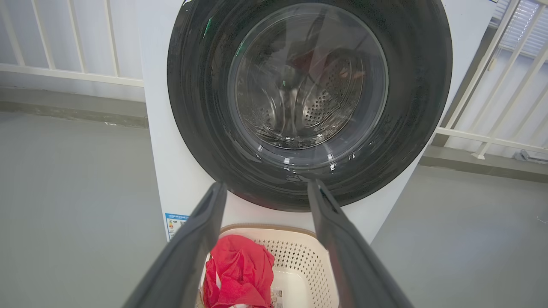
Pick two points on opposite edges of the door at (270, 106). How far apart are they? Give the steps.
Physical size ≈ 44.9 cm
Edges: (171, 106), (444, 106)
Size in pixels = 444 − 171 = 273 px
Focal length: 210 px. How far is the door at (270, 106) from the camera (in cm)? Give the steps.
Depth = focal length × physical size ÷ size in pixels = 210 × 44.9 ÷ 273 = 34.5 cm
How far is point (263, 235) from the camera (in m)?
0.522
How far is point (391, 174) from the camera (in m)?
0.408
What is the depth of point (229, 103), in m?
0.382
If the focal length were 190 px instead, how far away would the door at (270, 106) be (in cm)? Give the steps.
Depth = focal length × physical size ÷ size in pixels = 190 × 44.9 ÷ 273 = 31.2 cm
